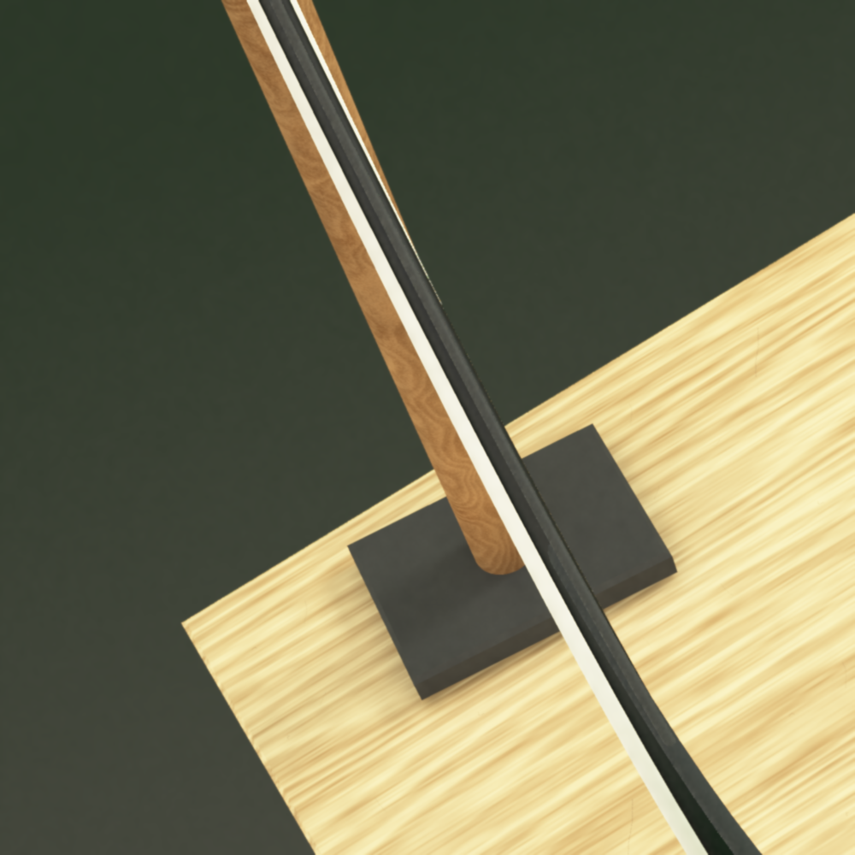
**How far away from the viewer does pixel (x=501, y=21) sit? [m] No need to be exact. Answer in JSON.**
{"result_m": 2.3}

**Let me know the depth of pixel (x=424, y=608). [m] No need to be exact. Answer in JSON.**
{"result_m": 0.9}

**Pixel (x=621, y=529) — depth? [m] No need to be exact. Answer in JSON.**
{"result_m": 0.9}

